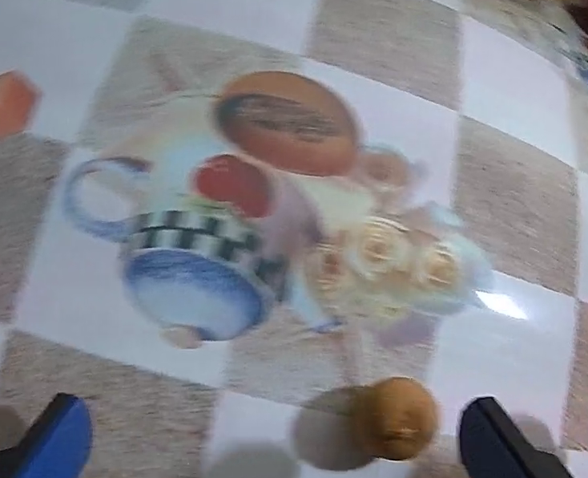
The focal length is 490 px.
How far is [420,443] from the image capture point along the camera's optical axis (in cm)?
12.6

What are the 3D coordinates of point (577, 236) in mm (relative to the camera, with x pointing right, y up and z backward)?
(124, 2, -189)

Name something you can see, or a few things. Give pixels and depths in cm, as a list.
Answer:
- small brown round fruit [394,417]: 12.9 cm

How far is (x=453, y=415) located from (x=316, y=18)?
0.524ft

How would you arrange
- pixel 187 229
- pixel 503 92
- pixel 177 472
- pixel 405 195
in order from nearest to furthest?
pixel 177 472, pixel 187 229, pixel 405 195, pixel 503 92

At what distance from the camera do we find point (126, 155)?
151 mm

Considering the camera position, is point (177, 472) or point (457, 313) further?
point (457, 313)

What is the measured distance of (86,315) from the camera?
0.440ft

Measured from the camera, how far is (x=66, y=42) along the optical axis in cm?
15.8

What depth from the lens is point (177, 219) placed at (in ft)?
0.489

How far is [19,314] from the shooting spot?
12.8cm

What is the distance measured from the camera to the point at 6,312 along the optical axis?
128mm

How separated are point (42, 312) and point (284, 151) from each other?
94 mm

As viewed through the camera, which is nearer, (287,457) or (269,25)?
(287,457)

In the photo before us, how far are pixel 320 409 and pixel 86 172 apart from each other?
10.4cm

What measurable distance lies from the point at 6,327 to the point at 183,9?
132 mm

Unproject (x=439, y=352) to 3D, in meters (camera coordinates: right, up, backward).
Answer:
(0.049, -0.038, -0.158)

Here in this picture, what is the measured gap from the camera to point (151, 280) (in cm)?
14.2
